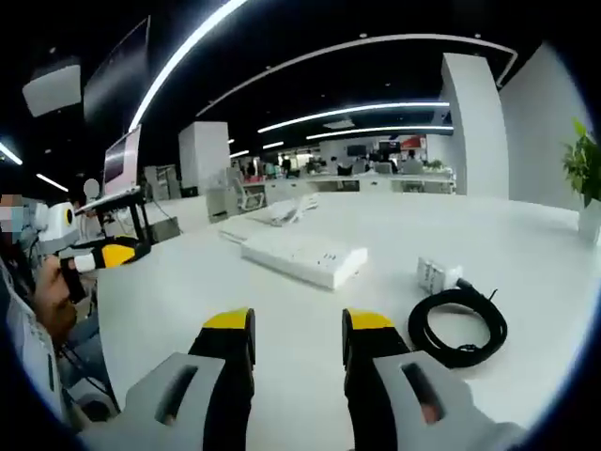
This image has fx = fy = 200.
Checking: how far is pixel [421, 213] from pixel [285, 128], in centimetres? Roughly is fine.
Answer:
541
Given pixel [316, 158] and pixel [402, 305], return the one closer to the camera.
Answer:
pixel [402, 305]
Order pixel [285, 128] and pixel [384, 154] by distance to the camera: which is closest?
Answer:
pixel [384, 154]
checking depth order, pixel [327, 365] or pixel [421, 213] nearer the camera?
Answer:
pixel [327, 365]
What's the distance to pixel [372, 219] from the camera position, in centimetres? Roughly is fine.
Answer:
57
